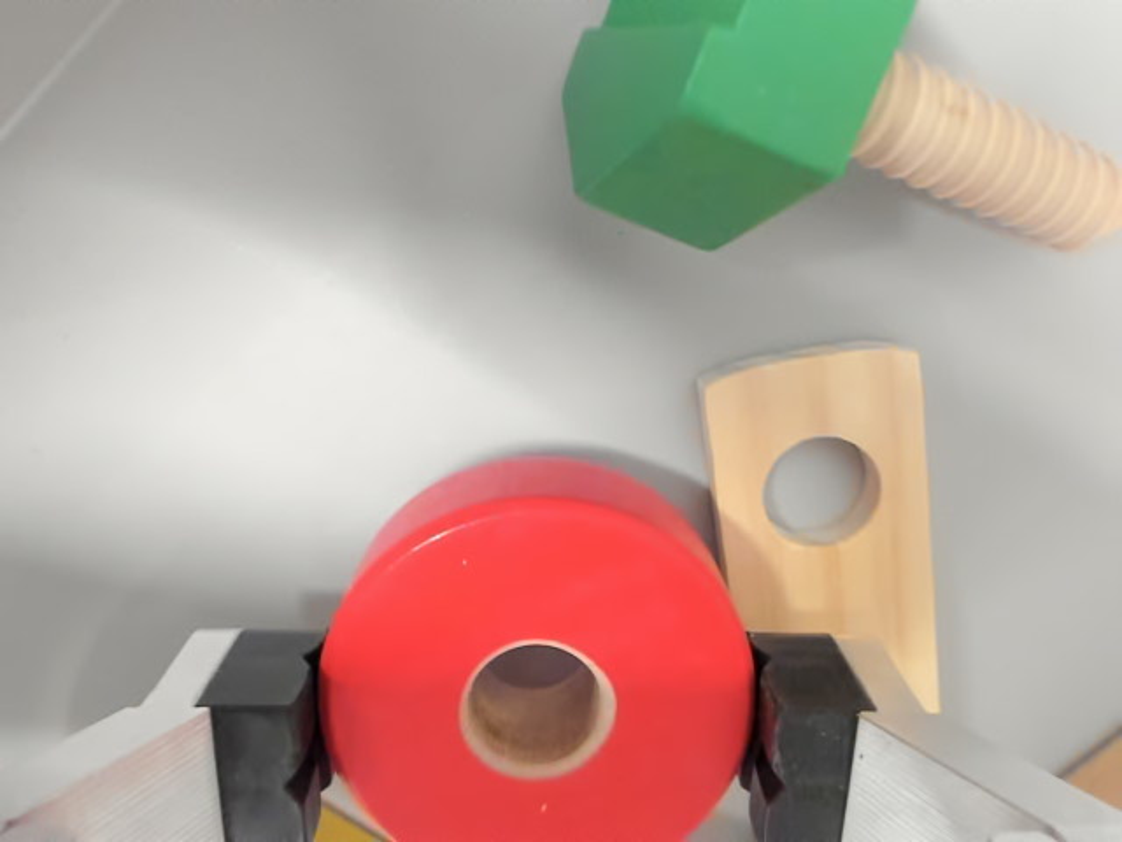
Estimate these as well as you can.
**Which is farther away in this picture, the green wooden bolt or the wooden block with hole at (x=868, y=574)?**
wooden block with hole

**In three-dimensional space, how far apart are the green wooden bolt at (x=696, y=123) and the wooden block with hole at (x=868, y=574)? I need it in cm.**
6.6

